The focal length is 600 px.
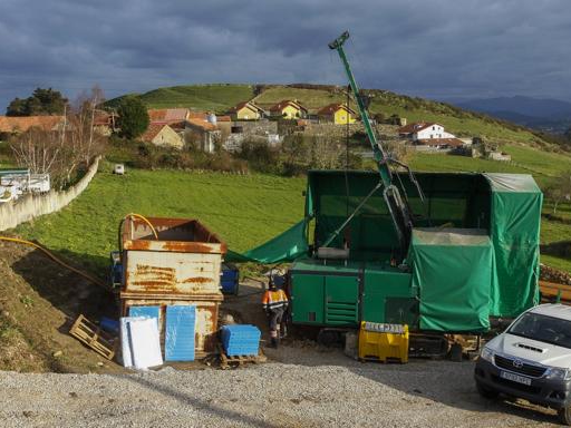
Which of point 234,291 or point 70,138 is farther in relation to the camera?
point 70,138

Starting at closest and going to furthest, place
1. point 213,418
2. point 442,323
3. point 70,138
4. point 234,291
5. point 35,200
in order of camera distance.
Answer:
point 213,418 < point 442,323 < point 234,291 < point 35,200 < point 70,138

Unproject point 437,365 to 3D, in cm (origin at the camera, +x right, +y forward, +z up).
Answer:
(342, 1367, -340)

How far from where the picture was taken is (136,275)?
42.1 feet

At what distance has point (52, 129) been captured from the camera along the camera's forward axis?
171ft

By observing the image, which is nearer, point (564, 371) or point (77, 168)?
point (564, 371)

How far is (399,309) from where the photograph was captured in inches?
572

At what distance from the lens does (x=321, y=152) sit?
188 ft

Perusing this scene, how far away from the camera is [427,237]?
14.8 m

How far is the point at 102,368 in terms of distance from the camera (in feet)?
38.3

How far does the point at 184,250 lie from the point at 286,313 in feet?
11.3

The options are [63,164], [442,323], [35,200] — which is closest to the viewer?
[442,323]

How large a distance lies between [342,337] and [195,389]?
540cm

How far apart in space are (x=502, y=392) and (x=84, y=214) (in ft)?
77.1

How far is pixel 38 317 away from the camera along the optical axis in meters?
12.7

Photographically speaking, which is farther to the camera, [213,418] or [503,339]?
[503,339]

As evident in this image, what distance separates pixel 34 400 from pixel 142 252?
4315 mm

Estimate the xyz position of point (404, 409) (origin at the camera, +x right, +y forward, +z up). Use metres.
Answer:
(1.98, 10.11, -3.26)

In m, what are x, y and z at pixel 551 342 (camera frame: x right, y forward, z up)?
(4.82, 11.04, -2.33)

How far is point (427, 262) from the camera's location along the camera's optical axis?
47.5 ft

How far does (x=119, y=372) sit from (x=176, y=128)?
6676 cm

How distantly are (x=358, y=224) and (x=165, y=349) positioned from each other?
7.94m

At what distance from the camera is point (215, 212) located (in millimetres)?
36958
